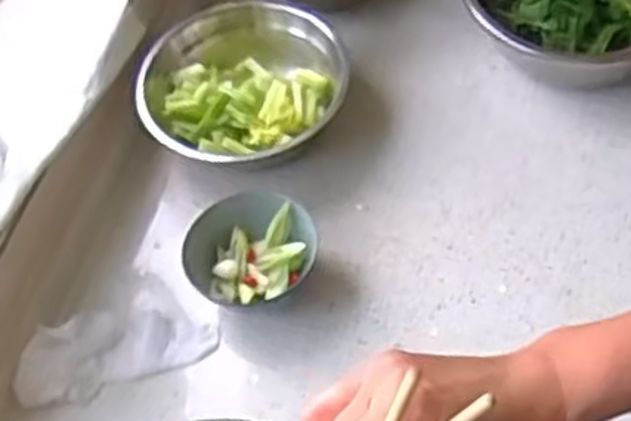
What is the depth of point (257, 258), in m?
0.77
